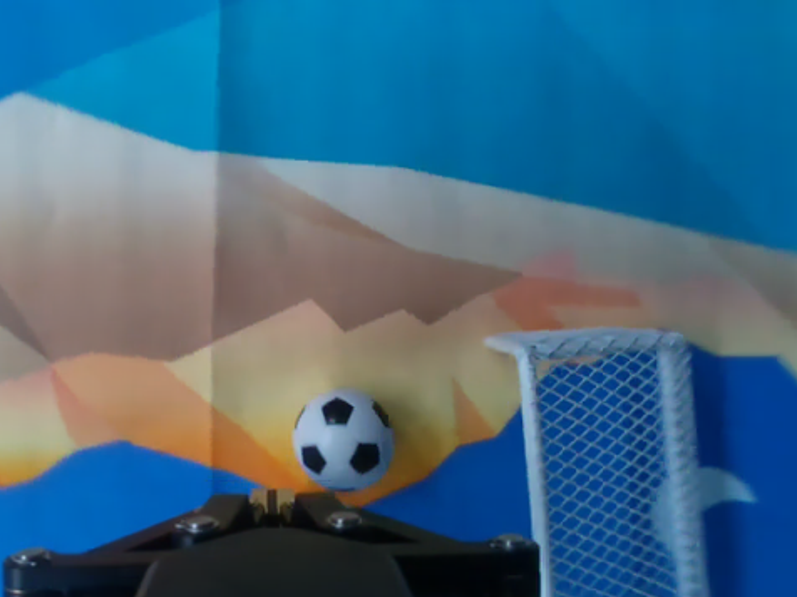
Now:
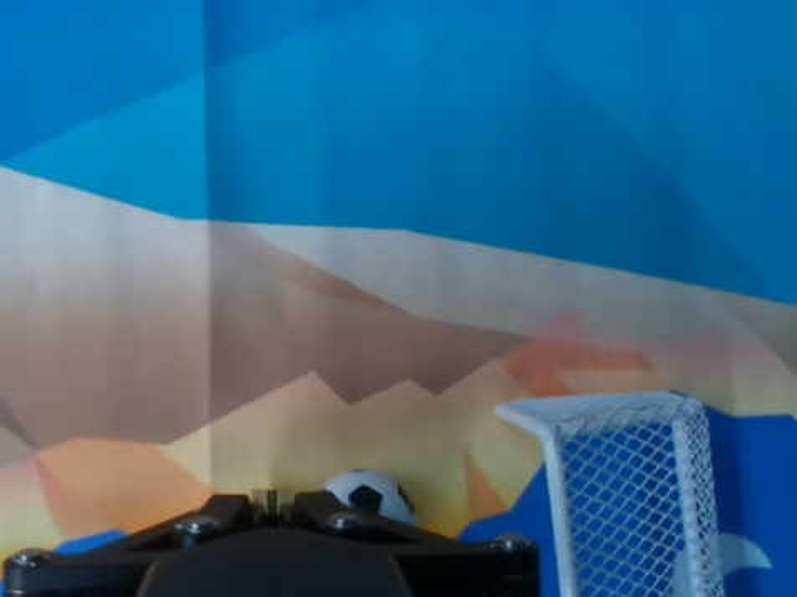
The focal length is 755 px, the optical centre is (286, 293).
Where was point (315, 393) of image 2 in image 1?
[313, 320]
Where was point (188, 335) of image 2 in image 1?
[196, 268]
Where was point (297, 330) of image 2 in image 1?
[296, 260]
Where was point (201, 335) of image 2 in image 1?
[208, 268]
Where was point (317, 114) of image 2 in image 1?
[312, 49]
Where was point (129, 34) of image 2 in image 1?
out of view
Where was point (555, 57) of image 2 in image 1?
out of view
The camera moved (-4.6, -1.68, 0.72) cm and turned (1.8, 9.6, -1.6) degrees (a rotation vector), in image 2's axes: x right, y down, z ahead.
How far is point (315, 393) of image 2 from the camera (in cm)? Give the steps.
Match in image 1: (313, 320)
Lens distortion: small
Corrected for the turn = (313, 320) rotated by (-1.8, -9.6, 1.6) degrees = (185, 343)
Disparity in x = 185 − 315 = -130 px
Pixels from centre = 185 − 286 = -101 px
Depth = (focal length × move right − pixels from centre × move ahead) / disparity = (755 × (-4.6) − (-101) × 0.72) / (-130) = (-3473 − (-72.72)) / (-130) = -3400.28 / (-130) = 26.2 cm
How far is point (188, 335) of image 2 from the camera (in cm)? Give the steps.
Match in image 1: (196, 268)
Lens distortion: small
Corrected for the turn = (196, 268) rotated by (-1.8, -9.6, 1.6) degrees = (64, 287)
Disparity in x = 64 − 188 = -124 px
Pixels from centre = 64 − 286 = -222 px
Depth = (focal length × move right − pixels from centre × move ahead) / disparity = (755 × (-4.6) − (-222) × 0.72) / (-124) = (-3473 − (-159.84)) / (-124) = -3313.16 / (-124) = 26.7 cm
